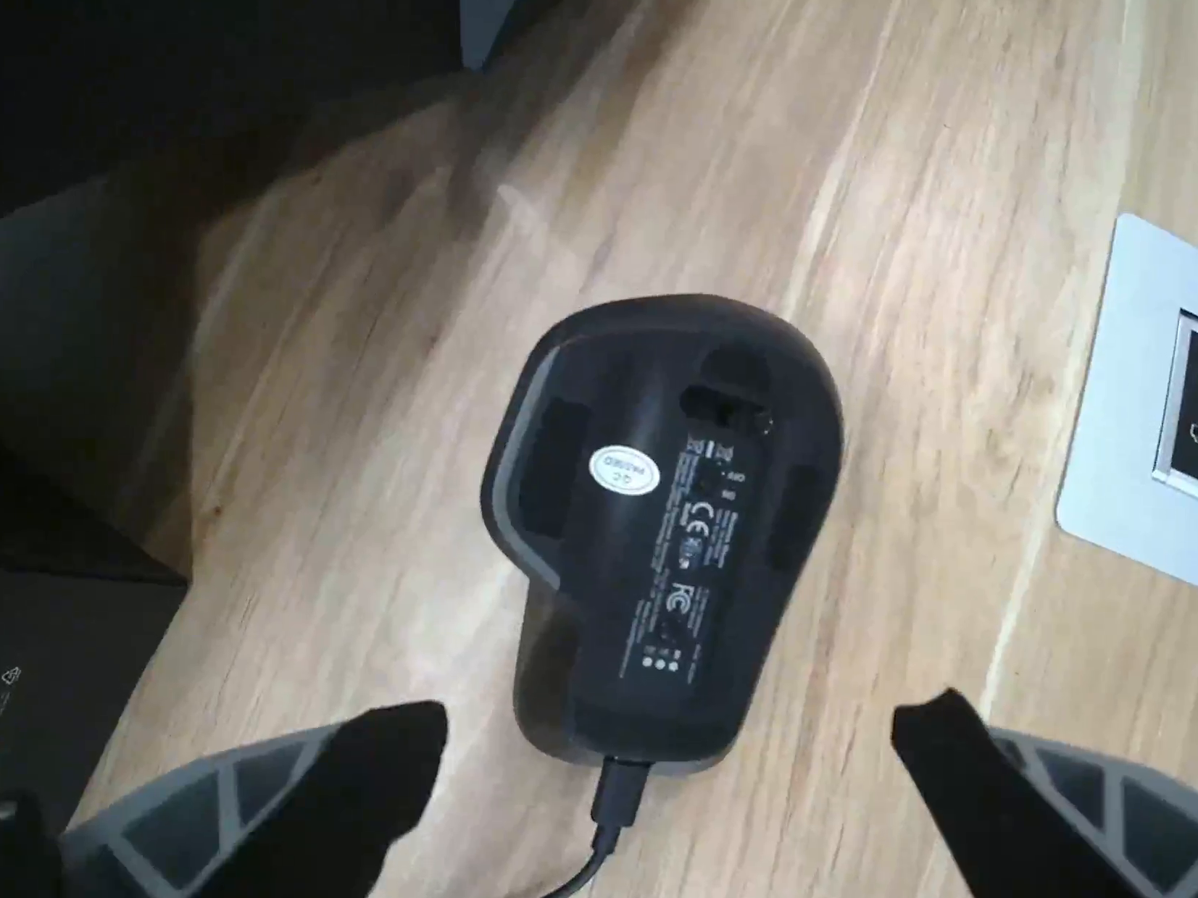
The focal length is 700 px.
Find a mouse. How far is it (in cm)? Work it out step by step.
Position in the image: (654, 527)
Endpoints: (557, 756), (728, 299)
Span in the image = sqrt((728 - 557)^2 + (756 - 299)^2) = 488 px
Physical span: about 11.5 cm
Depth = focal length * physical span / span in the image = 700 * 11.5 / 488 = 16.5 cm
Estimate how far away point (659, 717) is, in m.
0.165
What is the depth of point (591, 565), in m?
0.156
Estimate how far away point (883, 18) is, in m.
0.233
